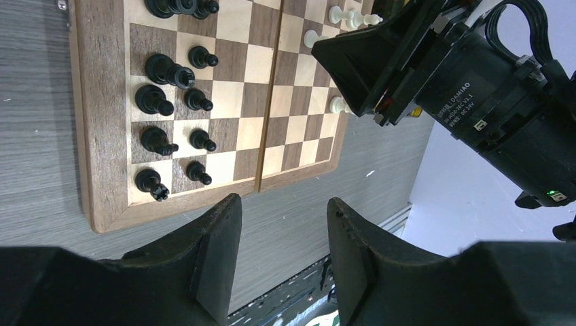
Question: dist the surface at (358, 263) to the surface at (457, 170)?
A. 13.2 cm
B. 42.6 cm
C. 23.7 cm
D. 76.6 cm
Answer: D. 76.6 cm

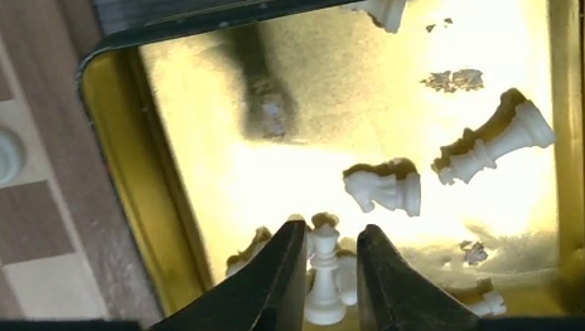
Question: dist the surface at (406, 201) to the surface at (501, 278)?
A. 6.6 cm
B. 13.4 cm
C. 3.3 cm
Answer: A. 6.6 cm

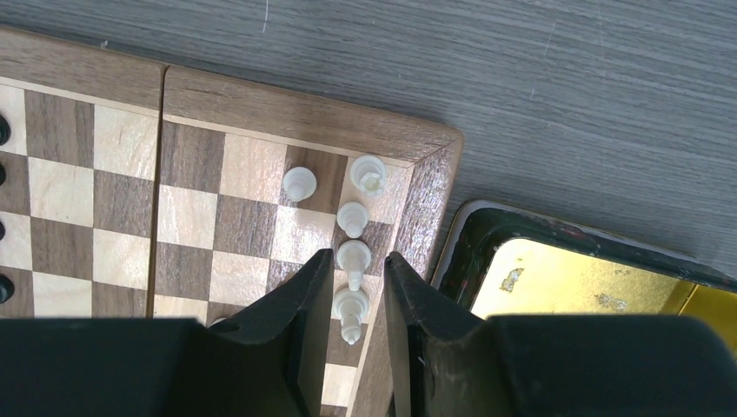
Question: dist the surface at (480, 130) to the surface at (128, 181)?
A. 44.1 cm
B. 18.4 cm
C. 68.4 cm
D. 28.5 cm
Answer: B. 18.4 cm

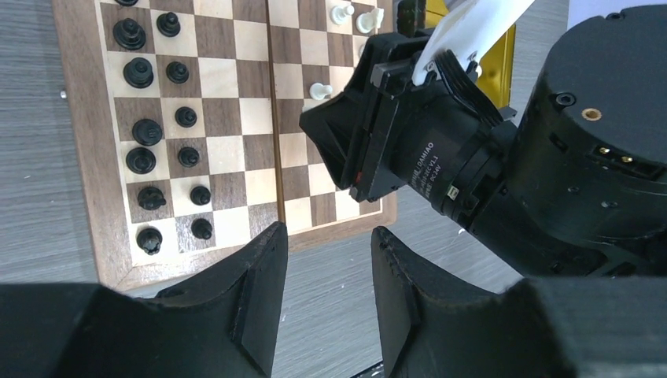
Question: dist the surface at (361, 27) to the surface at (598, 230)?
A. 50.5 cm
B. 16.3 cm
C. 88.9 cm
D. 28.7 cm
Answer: D. 28.7 cm

